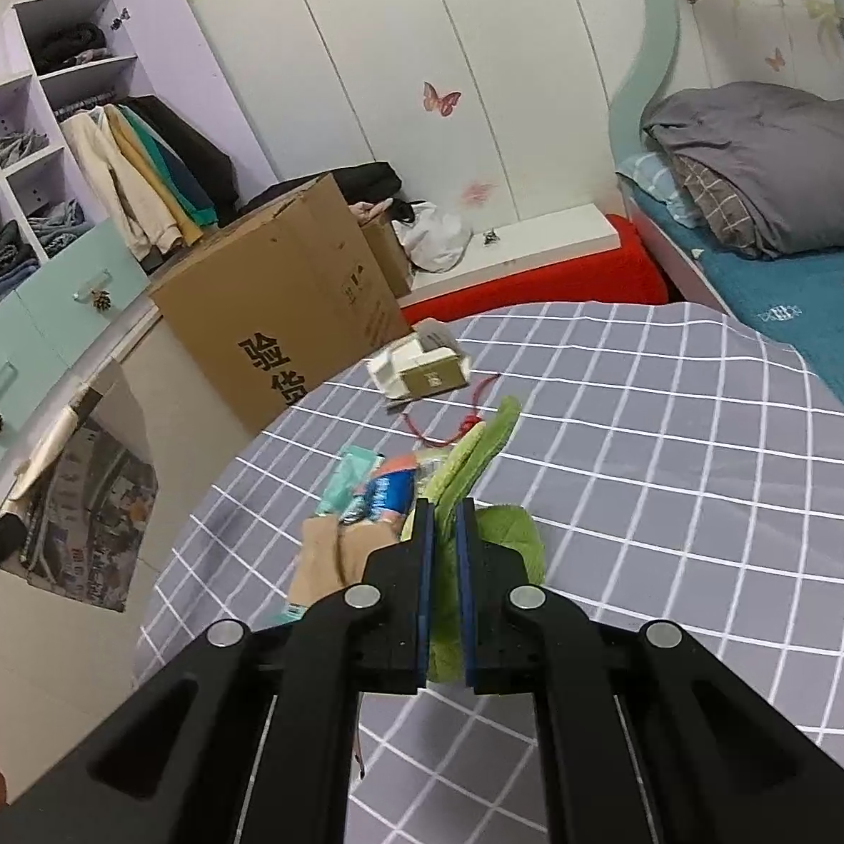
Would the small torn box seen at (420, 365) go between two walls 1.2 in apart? no
